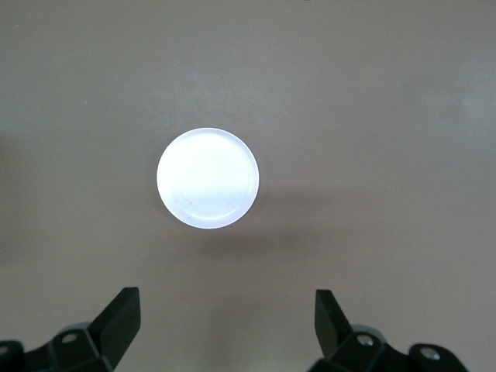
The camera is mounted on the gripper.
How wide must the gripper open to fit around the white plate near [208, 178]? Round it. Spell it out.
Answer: Nineteen centimetres
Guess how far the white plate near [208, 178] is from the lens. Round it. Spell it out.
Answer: Fifty-six centimetres
